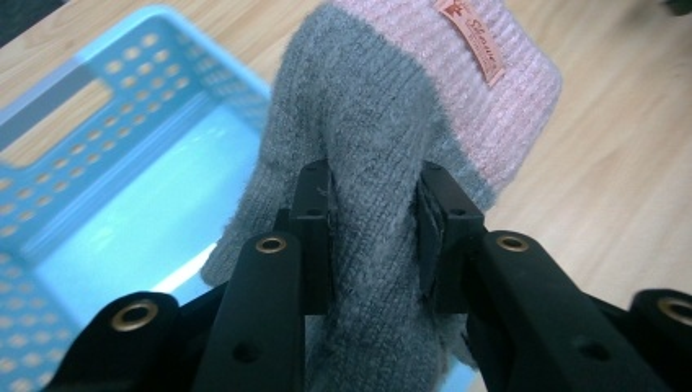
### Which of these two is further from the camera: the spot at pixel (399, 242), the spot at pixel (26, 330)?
The spot at pixel (26, 330) is further away.

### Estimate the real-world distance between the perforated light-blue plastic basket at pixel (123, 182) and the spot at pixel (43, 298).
9.8 cm

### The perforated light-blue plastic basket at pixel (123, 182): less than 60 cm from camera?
Yes.

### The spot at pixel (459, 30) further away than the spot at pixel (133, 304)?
Yes.

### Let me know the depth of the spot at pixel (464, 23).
I'd estimate 11.2 cm.

